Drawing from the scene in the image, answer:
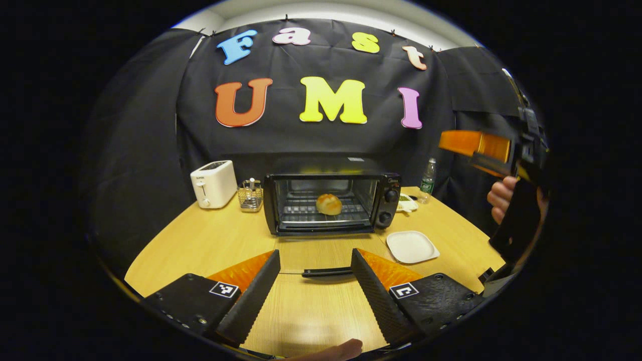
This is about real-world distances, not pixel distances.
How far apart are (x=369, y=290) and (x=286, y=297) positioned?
0.22m

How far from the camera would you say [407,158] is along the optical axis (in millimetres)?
769

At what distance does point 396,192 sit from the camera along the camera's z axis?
34.4 cm

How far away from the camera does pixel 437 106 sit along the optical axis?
658mm

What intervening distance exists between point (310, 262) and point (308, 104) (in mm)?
703

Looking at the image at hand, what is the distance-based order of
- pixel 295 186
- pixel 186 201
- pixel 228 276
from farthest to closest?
pixel 186 201 → pixel 295 186 → pixel 228 276

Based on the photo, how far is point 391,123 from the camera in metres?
0.70

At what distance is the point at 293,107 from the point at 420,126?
678 millimetres

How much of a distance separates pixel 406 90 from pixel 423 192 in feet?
2.03

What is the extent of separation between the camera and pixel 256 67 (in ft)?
1.85

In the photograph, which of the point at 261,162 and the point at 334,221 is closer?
the point at 334,221

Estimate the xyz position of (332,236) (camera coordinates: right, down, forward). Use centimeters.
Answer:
(3.5, 15.9, 40.1)

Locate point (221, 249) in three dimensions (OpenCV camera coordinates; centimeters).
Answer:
(-24.2, 18.8, 31.3)

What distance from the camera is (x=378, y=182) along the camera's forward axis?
351 mm

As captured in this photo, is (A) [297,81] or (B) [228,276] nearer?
(B) [228,276]

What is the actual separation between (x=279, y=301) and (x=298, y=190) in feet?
1.33

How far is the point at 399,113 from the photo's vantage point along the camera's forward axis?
0.68 metres

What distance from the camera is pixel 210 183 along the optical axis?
446mm

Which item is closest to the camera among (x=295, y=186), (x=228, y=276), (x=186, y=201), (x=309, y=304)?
(x=228, y=276)

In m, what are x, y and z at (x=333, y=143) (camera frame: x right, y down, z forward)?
(0.066, -0.210, 0.714)

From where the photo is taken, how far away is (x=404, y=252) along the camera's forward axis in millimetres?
316

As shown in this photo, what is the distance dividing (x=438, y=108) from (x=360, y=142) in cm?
60.6

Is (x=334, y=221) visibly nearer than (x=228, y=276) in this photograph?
No
